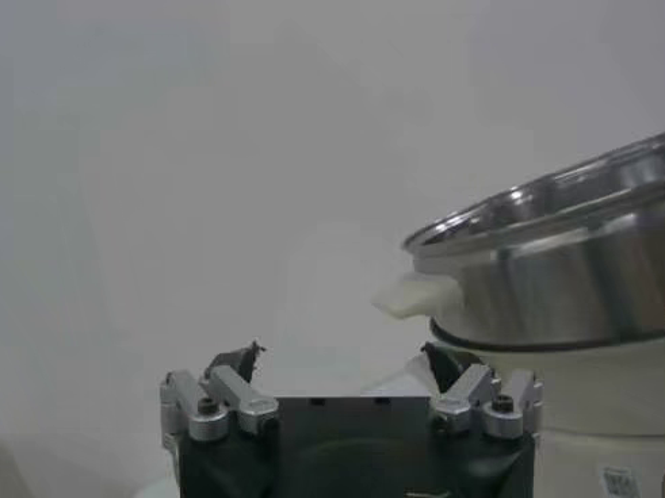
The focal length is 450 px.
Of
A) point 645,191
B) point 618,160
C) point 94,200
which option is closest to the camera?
point 645,191

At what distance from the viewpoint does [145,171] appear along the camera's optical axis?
624 mm

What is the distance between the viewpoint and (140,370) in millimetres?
643

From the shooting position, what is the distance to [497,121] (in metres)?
0.683

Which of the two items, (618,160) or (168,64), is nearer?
(618,160)

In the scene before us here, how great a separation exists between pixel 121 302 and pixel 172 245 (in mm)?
111

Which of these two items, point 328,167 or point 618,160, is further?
point 328,167

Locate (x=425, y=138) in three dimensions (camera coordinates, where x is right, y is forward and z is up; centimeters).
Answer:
(13.9, 67.3, 16.5)

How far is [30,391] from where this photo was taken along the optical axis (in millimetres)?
622

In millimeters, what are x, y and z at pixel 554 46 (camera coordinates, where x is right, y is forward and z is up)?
(338, 685, 308)

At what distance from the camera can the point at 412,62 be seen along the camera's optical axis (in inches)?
26.05

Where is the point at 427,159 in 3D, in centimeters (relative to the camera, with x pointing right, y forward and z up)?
(14.2, 67.5, 13.5)

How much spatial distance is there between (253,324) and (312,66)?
385 mm

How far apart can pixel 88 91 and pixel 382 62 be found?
16.50 inches

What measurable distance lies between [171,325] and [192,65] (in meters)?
0.374

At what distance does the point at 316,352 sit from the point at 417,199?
27.8 cm

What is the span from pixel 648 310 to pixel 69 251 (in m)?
0.661

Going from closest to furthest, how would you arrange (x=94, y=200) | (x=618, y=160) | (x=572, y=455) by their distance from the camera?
(x=572, y=455), (x=618, y=160), (x=94, y=200)

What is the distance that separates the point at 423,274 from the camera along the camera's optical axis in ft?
1.086

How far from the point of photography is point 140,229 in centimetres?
62.9

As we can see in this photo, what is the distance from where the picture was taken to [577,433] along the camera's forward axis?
0.895 feet

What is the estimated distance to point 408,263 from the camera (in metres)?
0.685

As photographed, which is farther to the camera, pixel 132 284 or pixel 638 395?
pixel 132 284
